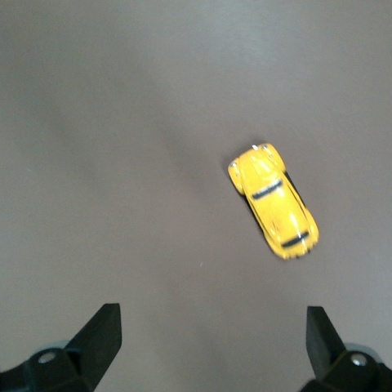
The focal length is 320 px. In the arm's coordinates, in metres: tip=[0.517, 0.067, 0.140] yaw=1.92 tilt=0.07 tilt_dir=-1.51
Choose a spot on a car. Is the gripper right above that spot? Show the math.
Car: at (272, 201)
Where the gripper would land: (234, 246)
Error right in the image ≈ 0.035 m
Error up in the image ≈ 0.046 m
Image right, in the arm's axes = (cos(yaw), sin(yaw)) = (cos(1.92), sin(1.92)) = (-0.342, 0.940)
Image up, in the arm's axes = (-sin(yaw), cos(yaw)) = (-0.940, -0.342)
Move = error right × image right + error up × image up = 0.035 × (-0.342, 0.940) + 0.046 × (-0.940, -0.342) = (-0.055, 0.017) m
Target = tip + move = (0.517, 0.067) + (-0.055, 0.017) = (0.462, 0.084) m
Length of the move = √((-0.055)² + 0.017²) = 0.058 m
Lined up (within 0.02 m)? 0.058 ≥ 0.02, so no
